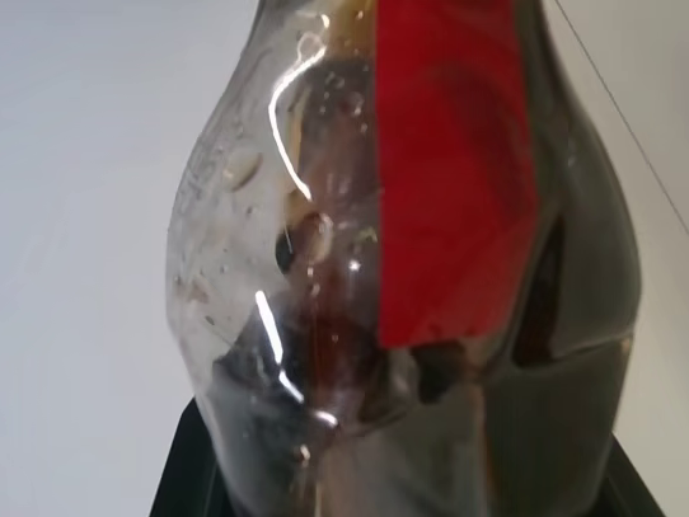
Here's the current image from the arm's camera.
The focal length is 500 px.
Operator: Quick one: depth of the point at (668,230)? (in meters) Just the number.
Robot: 0.285
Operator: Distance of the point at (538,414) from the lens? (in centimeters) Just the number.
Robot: 6.8
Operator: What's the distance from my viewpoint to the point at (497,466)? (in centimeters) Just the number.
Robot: 6.2
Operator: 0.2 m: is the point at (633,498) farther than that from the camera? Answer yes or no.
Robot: no
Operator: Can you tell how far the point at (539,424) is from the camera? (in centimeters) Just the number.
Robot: 6.6
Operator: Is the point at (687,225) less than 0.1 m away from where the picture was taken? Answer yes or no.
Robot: no
